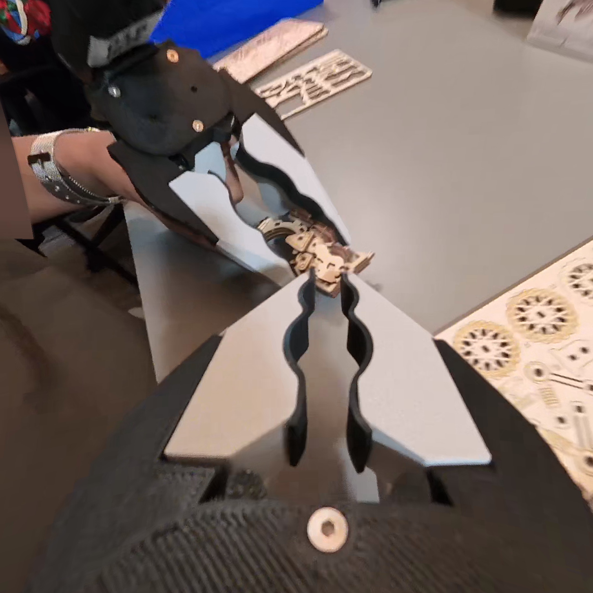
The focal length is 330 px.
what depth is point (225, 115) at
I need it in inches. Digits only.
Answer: 8
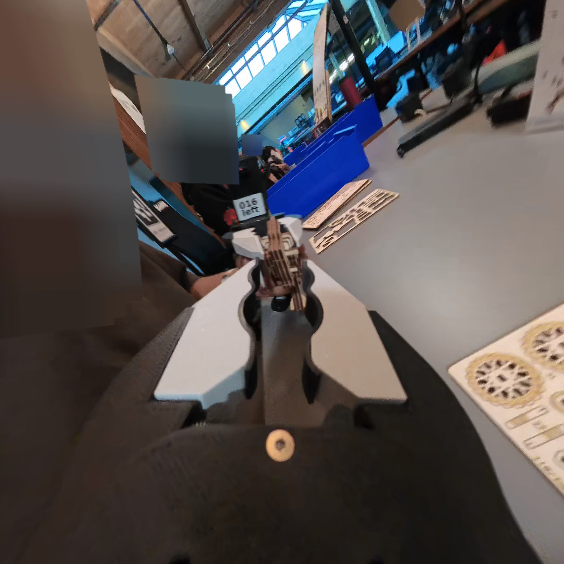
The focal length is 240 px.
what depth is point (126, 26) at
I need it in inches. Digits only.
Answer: 125
